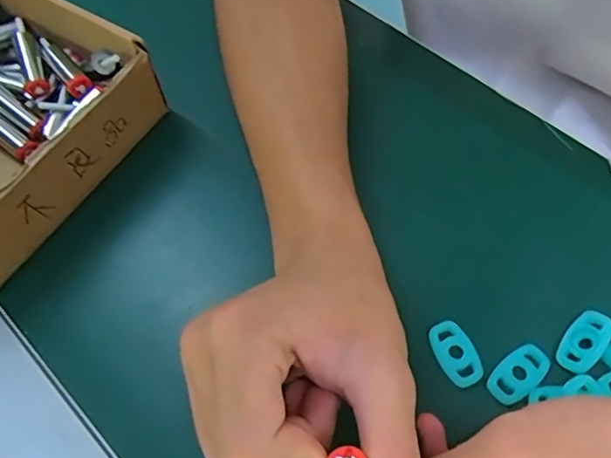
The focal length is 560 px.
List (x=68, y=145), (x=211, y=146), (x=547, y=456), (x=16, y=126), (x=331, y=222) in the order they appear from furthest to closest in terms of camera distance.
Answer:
1. (x=211, y=146)
2. (x=16, y=126)
3. (x=68, y=145)
4. (x=331, y=222)
5. (x=547, y=456)

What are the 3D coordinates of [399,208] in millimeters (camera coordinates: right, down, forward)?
(60, -13, 356)

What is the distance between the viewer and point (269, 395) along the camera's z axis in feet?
0.585

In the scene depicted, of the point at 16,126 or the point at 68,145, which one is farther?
the point at 16,126

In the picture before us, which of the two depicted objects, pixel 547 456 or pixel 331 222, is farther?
pixel 331 222

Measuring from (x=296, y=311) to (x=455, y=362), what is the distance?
0.345ft

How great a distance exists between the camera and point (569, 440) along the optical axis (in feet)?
0.600

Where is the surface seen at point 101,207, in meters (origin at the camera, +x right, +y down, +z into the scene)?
(-0.125, -0.013, 0.344)

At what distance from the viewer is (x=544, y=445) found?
18.4cm

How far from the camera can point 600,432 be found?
0.604 feet

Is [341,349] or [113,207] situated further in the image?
[113,207]

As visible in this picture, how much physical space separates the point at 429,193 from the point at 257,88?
130 millimetres

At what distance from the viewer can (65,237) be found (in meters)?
0.329

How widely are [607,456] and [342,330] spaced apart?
0.318ft

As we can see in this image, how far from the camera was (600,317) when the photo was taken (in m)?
0.265

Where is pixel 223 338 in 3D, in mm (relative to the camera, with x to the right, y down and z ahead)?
(-28, 37, 188)

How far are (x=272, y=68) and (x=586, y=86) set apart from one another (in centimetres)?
21.3

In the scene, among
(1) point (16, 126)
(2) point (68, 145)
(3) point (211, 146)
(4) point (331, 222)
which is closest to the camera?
(4) point (331, 222)

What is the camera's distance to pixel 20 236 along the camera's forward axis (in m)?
0.299

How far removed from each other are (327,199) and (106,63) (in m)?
0.168

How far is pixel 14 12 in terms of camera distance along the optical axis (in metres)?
0.362

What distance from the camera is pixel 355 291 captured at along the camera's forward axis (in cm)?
22.6

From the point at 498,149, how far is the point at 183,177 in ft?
0.698
